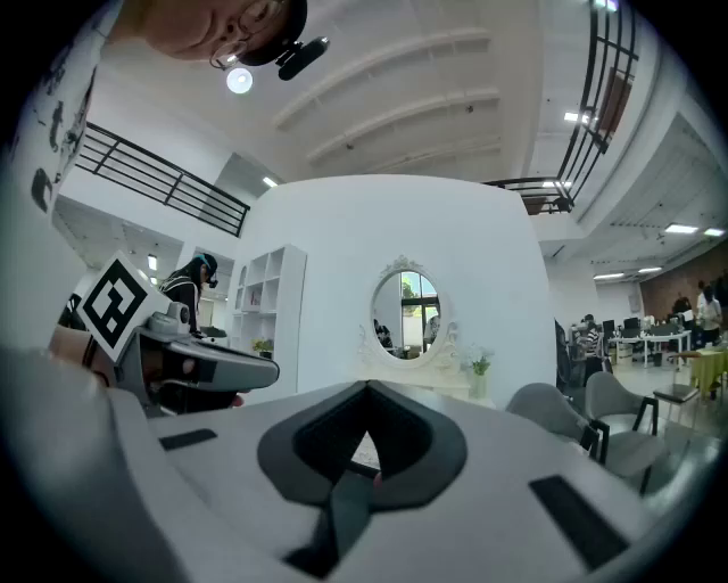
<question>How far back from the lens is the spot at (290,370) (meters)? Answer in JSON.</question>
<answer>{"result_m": 1.414}</answer>
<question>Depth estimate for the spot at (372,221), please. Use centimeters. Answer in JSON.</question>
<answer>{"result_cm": 139.5}</answer>
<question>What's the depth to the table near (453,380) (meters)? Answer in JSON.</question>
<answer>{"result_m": 0.778}</answer>
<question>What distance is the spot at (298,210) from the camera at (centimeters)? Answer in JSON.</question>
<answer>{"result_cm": 201.9}</answer>
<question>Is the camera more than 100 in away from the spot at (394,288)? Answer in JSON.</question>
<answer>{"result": false}</answer>
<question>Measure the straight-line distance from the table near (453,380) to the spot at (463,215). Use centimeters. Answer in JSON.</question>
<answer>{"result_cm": 106.0}</answer>
